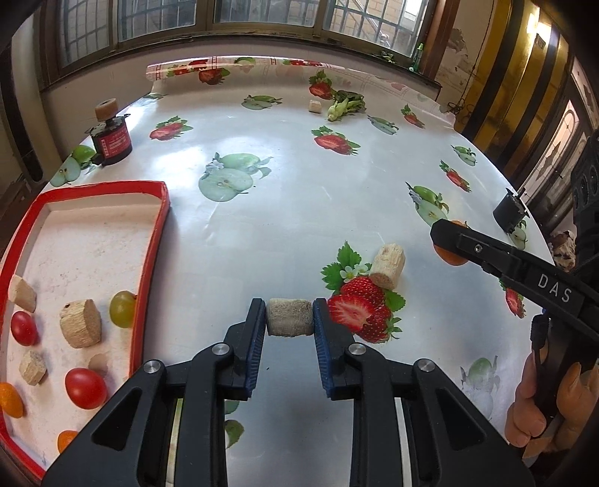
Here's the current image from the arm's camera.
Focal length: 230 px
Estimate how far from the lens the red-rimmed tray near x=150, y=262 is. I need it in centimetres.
I'd estimate 15.0 cm.
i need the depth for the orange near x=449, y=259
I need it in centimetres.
Roughly 13.5 cm.
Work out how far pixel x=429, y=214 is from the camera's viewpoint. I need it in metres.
0.264 m or so.
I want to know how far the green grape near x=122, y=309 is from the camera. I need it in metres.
Looks like 0.125 m.
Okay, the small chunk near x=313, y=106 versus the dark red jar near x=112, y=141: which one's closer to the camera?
The dark red jar is in front.
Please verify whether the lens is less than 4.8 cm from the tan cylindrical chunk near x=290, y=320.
No.
